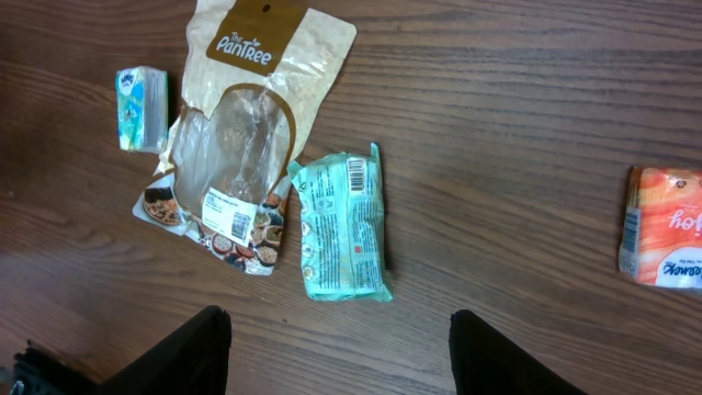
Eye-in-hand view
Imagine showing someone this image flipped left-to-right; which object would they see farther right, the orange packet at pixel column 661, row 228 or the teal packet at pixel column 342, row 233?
the teal packet
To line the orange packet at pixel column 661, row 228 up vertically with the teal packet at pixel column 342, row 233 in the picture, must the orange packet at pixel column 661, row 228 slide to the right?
no
